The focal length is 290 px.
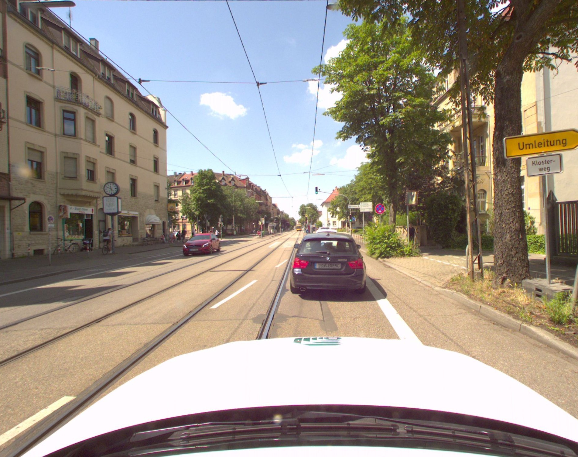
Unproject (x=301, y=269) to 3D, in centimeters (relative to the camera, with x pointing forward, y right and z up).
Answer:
(620, 29, -85)

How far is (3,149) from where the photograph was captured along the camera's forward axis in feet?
62.9

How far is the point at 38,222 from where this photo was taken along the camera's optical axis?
2188 centimetres

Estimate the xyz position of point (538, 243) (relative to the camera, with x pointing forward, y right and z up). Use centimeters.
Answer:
(1407, 1287, -76)

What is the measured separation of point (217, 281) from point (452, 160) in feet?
72.2

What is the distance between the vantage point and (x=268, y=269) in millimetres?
11345

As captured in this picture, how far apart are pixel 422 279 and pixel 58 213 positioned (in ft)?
82.4

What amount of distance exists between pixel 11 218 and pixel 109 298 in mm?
17498

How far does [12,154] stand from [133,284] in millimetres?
17260

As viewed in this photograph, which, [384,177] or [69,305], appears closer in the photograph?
[69,305]

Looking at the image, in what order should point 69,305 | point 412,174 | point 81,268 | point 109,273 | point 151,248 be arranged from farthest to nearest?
point 151,248, point 412,174, point 81,268, point 109,273, point 69,305

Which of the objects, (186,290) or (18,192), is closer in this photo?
(186,290)

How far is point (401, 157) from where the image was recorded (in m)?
12.8

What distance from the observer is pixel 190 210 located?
59.7m

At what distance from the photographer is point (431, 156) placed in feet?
47.5

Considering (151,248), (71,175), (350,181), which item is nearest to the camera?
(71,175)

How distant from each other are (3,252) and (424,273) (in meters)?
23.5

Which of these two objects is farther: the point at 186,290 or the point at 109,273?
the point at 109,273

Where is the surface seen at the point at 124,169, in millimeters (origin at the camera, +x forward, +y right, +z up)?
(31346, -16414, 5942)

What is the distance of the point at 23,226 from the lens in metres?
20.3

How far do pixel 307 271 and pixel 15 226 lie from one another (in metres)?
21.9

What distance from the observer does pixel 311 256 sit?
6266mm

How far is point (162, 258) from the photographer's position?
19.5m
